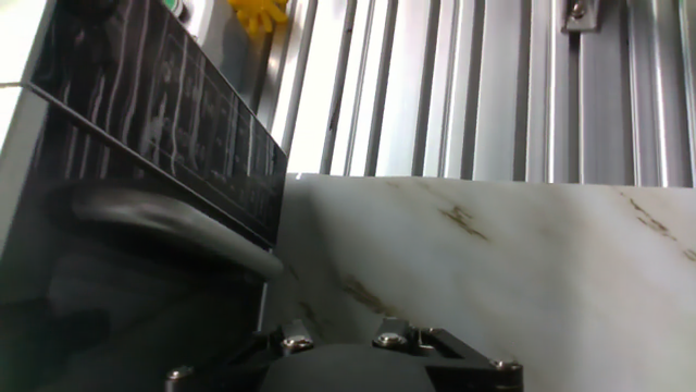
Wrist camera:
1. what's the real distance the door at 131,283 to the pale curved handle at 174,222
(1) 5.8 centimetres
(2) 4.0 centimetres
(2) 4.0 centimetres
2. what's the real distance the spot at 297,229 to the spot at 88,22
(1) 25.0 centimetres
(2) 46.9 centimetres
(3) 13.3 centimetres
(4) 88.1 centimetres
(1) 25.0 centimetres
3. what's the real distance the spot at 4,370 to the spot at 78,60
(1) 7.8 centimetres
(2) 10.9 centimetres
(2) 10.9 centimetres
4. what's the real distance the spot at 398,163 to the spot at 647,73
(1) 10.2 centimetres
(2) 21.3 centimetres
(2) 21.3 centimetres
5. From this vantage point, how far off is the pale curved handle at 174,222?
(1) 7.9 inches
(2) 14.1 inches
(1) 7.9 inches
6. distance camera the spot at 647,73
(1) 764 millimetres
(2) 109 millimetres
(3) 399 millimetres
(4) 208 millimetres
(3) 399 millimetres
